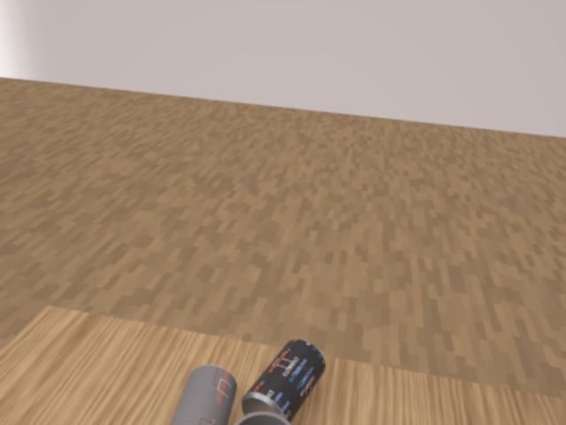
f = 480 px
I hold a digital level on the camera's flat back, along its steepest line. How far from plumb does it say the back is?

27°

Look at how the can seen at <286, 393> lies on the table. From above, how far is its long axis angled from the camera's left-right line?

61°

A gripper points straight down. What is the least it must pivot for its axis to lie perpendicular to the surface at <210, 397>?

20°

